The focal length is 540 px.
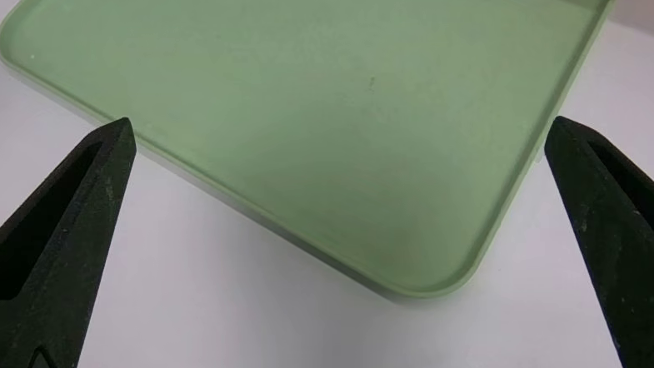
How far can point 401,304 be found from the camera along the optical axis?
0.992 feet

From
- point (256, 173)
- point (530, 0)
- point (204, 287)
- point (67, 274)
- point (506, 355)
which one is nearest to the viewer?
point (67, 274)

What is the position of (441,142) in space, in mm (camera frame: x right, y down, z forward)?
(69, -25, 334)

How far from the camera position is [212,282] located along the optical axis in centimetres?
31.6

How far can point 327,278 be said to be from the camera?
0.311m

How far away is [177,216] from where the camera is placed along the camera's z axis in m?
0.334

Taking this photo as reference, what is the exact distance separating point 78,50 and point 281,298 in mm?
242

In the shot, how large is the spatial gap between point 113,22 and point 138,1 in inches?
1.01

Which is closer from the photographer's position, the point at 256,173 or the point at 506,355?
the point at 506,355

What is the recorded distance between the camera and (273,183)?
33.4 centimetres

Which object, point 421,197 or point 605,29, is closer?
point 421,197

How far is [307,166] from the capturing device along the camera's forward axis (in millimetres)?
336

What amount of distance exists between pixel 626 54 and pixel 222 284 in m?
0.287

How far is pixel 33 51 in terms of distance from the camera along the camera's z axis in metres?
0.392

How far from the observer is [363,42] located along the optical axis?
365mm

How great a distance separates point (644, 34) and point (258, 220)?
27.0 cm

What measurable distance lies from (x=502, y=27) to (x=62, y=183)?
329mm

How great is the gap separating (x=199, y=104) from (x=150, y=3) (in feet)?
0.340

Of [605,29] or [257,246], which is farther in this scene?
[605,29]

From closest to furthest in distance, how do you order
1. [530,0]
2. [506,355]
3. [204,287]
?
[506,355] < [204,287] < [530,0]

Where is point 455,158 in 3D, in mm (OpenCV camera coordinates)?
(76, -16, 329)

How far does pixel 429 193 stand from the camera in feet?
1.058

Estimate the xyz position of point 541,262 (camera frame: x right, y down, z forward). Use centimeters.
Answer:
(11.6, 4.2, 30.4)
